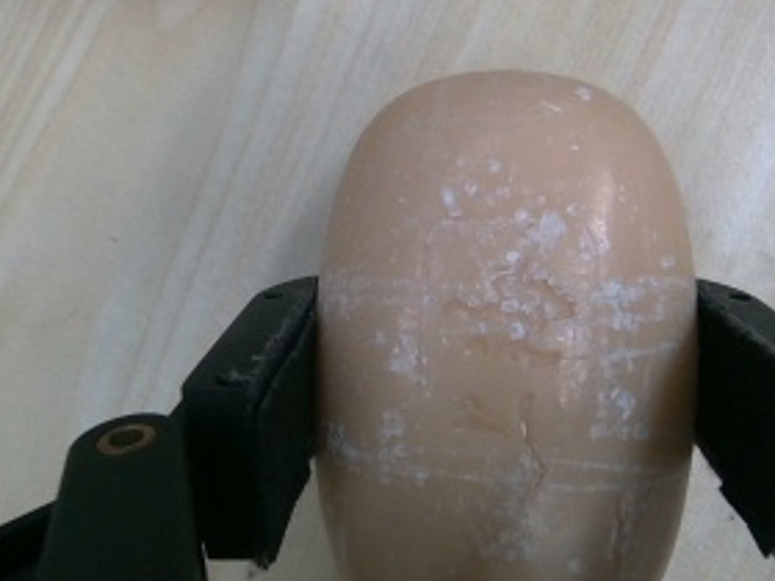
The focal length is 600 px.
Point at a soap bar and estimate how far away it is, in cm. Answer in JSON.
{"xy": [507, 275], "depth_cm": 7.5}
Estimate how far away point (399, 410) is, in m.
0.076
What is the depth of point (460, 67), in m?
0.129
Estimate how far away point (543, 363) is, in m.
0.074
